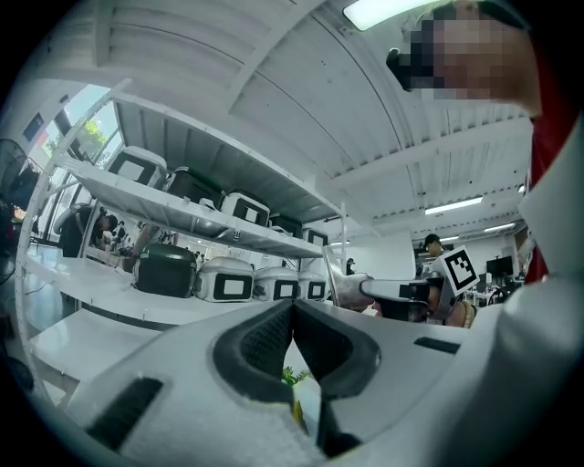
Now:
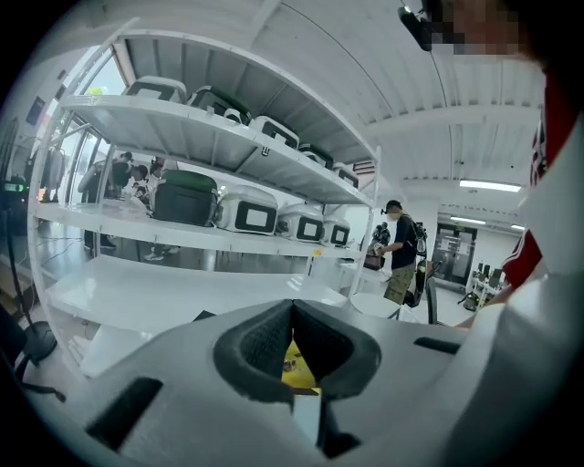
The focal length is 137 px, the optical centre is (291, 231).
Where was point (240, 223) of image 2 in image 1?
[218, 294]
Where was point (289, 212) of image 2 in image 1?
[265, 277]
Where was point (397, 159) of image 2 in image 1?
[364, 202]
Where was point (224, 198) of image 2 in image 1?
[202, 269]
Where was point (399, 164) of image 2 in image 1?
[366, 207]
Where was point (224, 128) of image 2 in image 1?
[199, 215]
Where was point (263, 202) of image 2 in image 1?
[239, 271]
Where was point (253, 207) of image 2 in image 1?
[229, 278]
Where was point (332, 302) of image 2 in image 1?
hidden
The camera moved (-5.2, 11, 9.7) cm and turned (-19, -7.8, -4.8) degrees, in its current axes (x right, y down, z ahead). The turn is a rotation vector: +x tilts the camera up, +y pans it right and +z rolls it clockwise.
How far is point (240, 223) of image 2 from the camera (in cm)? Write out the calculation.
Match in image 1: (218, 294)
Lens distortion: too large to triangulate
Estimated depth ≈ 66.4 cm
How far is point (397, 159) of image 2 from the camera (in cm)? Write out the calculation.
Match in image 1: (364, 202)
Lens distortion: too large to triangulate
Estimated depth ≈ 220.3 cm
